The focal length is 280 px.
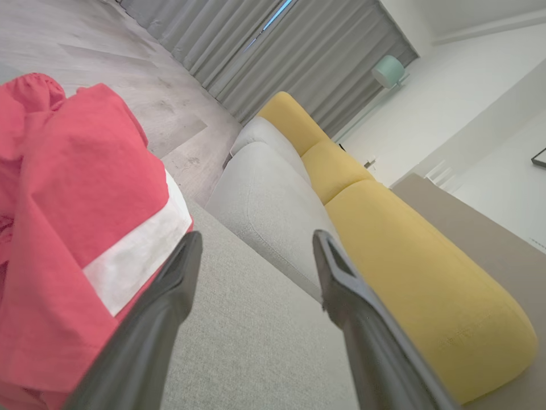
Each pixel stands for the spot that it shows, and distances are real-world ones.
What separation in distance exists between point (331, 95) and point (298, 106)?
89.9cm

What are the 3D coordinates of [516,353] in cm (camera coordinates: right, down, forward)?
(65.6, 39.9, 73.9)

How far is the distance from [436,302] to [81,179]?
3.052 ft

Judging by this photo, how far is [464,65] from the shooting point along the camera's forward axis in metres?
2.385

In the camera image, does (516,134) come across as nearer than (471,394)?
No

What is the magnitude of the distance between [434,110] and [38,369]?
2.657m

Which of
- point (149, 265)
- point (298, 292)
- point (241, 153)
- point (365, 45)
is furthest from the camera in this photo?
point (365, 45)

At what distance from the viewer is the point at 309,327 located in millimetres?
403

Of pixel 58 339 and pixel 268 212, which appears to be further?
pixel 268 212

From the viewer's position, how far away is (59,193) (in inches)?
5.10

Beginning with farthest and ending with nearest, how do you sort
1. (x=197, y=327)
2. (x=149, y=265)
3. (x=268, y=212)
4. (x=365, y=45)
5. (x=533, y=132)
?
(x=365, y=45), (x=533, y=132), (x=268, y=212), (x=197, y=327), (x=149, y=265)

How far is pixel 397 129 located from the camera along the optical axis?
2473 mm

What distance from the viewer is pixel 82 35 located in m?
1.547

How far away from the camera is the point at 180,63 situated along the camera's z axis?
10.533ft

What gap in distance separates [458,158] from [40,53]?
2.339m

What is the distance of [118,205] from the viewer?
158mm

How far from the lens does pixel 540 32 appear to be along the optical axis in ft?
6.239

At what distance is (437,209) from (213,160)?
51.96 inches

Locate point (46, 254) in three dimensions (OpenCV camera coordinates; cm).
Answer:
(-9.6, 2.1, 10.9)

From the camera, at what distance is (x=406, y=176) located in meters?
1.932

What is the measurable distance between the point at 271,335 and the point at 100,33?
229.4 cm

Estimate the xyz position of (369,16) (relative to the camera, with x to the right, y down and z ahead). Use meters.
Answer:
(1.072, -2.090, 3.185)

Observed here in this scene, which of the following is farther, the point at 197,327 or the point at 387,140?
the point at 387,140
